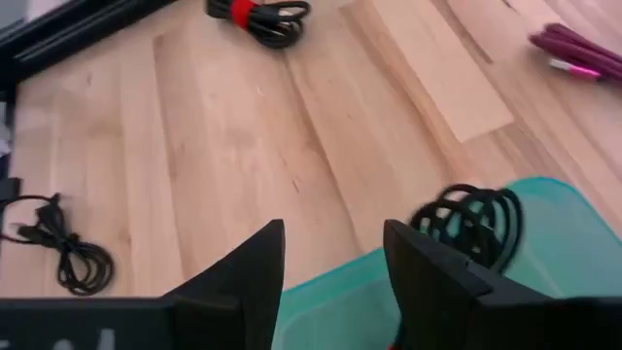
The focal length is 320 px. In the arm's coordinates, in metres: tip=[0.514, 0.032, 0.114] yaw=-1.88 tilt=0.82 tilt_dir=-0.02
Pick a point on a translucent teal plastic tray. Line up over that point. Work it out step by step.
Translucent teal plastic tray: at (337, 311)
Spot straight below the gripper: (374, 271)
Offset right in the picture ≈ -0.025 m
Offset up in the picture ≈ -0.024 m
Picture right, in the arm's axes = (cos(yaw), sin(yaw)) = (cos(-1.88), sin(-1.88)) = (-0.304, -0.953)
Picture up, in the arm's axes = (-sin(yaw), cos(yaw)) = (0.953, -0.304)
Move = offset right · picture right + offset up · picture up = -0.025 · (-0.304, -0.953) + (-0.024) · (0.953, -0.304) = (-0.015, 0.031) m
Target = tip + move = (0.514, 0.032) + (-0.015, 0.031) = (0.499, 0.063) m
Distance to move = √((-0.015)² + 0.031²) = 0.034 m
Lined up before the move (within 0.02 m)? 0.034 ≥ 0.02, so no
